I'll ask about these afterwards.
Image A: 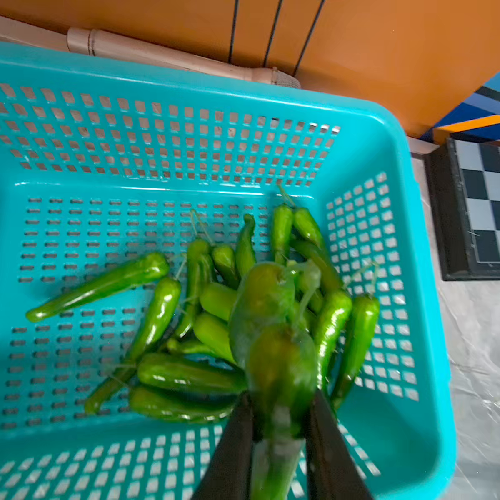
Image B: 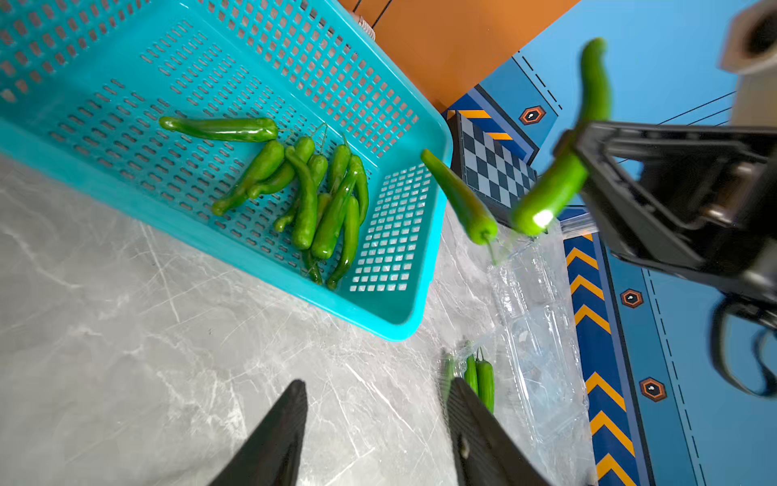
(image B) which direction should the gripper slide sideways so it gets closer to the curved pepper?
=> Left
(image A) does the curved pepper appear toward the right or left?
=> Right
